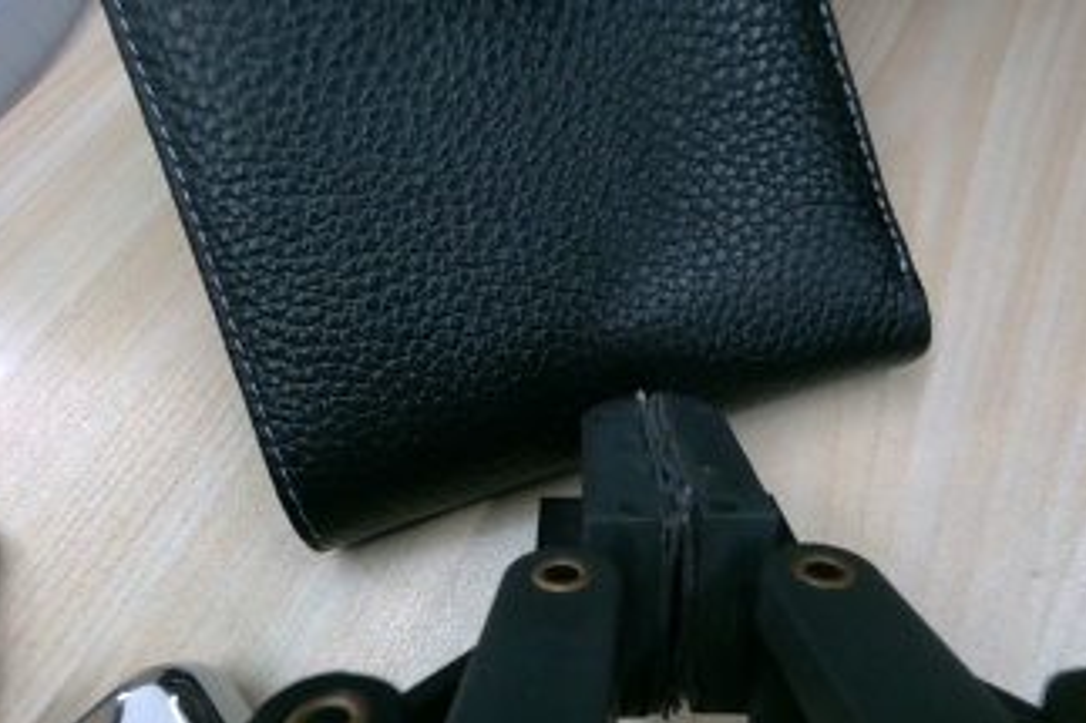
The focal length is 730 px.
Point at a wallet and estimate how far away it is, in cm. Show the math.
Position in the image: (532, 200)
Endpoints: (207, 280), (845, 66)
Span in the image = √((845 - 207)² + (280 - 66)²) = 673 px
Actual span ≈ 8.9 cm
Depth = focal length · actual span / span in the image = 730 · 8.9 / 673 = 9.7 cm
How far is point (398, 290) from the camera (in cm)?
9.1
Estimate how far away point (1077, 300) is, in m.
0.123
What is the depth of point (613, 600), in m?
0.063
